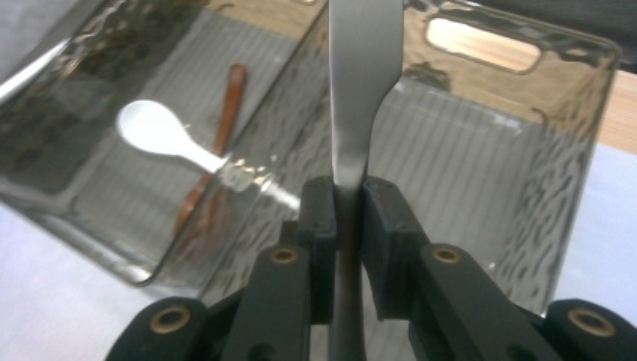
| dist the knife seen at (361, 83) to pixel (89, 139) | 29.3 centimeters |
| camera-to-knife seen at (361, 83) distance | 8.2 centimeters |
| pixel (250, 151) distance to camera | 21.6 centimeters |
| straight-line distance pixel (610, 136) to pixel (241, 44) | 33.5 centimeters |
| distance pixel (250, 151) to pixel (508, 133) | 20.6 centimeters |
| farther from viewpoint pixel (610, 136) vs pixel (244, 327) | Pixel (610, 136) |
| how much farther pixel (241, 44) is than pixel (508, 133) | 5.9 centimeters |
